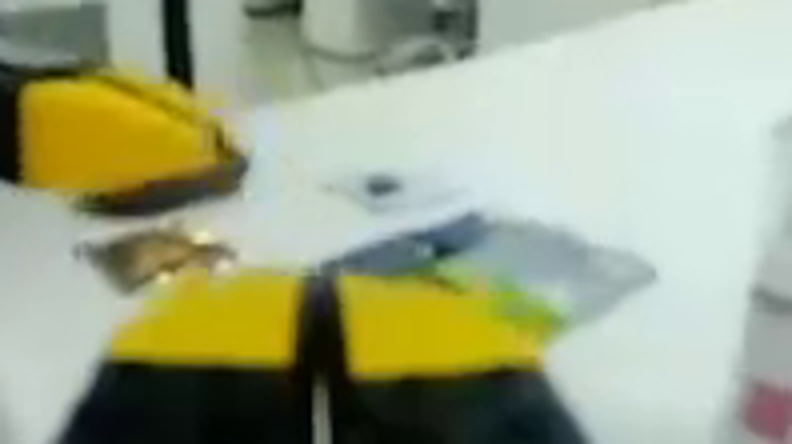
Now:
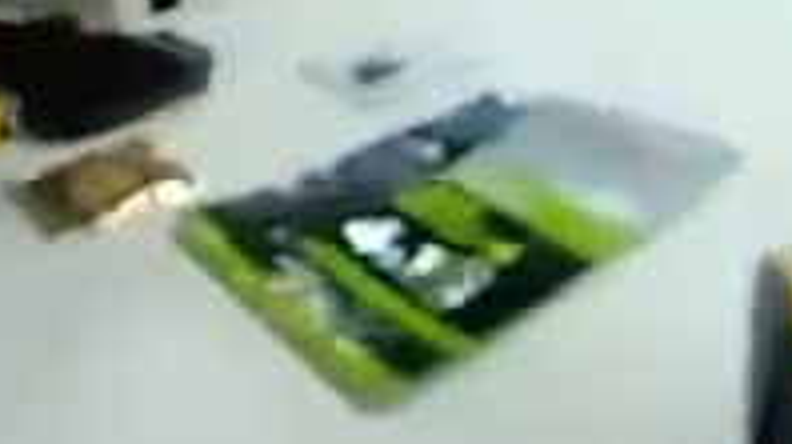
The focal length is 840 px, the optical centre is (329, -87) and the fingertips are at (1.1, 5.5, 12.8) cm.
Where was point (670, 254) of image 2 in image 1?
[585, 342]
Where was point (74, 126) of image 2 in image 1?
[137, 206]
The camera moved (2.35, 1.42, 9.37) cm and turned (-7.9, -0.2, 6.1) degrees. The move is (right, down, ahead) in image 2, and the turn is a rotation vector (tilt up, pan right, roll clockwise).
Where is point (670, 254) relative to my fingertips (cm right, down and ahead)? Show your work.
In image 1: (585, 342)
Lens distortion: too large to triangulate
Depth ~ 21.9 cm
Right of the camera ~ 10.1 cm
Down from the camera ~ 10.1 cm
Offset = (right, down, depth) - fingertips = (10.1, 10.1, 21.9) - (1.1, 5.5, 12.8) = (9.0, 4.6, 9.1) cm
Between the fingers? no
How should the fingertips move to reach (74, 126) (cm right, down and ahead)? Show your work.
In image 1: (137, 206)
Lens distortion: significant, but it mostly cancels in the depth
Corrected for the turn = (137, 206) rotated by (7.9, 0.2, -6.1) degrees = (172, 99)
Shift in x = 172 - 74 = 98 px
Pixels from centre = 172 - 329 = -157 px
Depth = (focal length * move right - pixels from centre * move ahead) / shift = (840 * 2.35 - (-157) * 9.37) / 98 = (1974 - (-1471.09)) / 98 = 3445.09 / 98 = 35.2 cm
Right of the camera ~ -11.3 cm
Down from the camera ~ 9.4 cm
Offset = (right, down, depth) - fingertips = (-11.3, 9.4, 35.2) - (1.1, 5.5, 12.8) = (-12.4, 3.9, 22.4) cm
Between the fingers? no
